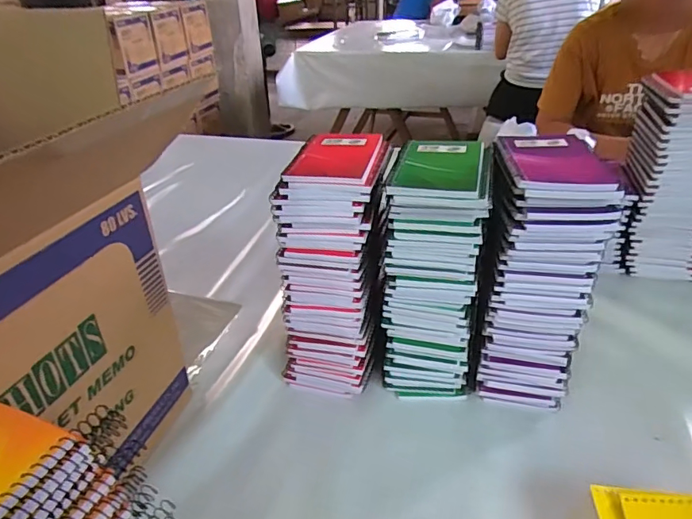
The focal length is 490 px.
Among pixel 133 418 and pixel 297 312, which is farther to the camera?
pixel 297 312

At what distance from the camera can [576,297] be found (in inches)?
19.37

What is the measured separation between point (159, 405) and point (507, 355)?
15.23 inches

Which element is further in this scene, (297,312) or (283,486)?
(297,312)

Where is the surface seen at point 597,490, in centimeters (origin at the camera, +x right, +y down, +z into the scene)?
(21.3, 19.5, 42.4)

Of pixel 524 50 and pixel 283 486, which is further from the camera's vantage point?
pixel 524 50

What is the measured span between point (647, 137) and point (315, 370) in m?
0.56

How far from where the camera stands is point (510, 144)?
0.52m

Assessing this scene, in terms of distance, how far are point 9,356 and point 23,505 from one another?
0.12 metres

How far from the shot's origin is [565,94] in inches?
52.09

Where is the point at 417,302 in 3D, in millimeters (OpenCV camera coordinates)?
(76, 46, 528)

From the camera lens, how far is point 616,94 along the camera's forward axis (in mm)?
1273

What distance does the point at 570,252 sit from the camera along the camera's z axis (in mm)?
473

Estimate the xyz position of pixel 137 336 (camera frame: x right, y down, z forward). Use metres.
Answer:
(-0.208, 0.077, 0.482)

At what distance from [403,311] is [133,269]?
0.919ft

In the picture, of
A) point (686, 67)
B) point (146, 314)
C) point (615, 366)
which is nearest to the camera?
point (146, 314)

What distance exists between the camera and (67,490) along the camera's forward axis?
28.7 cm

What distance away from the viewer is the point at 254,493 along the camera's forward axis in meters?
0.49

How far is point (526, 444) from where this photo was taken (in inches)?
20.88

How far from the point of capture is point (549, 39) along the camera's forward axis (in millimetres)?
2018

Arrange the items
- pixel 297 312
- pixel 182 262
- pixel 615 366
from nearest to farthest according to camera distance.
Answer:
pixel 297 312 < pixel 615 366 < pixel 182 262

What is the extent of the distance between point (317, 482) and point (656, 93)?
2.221ft

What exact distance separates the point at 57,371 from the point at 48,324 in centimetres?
4.3
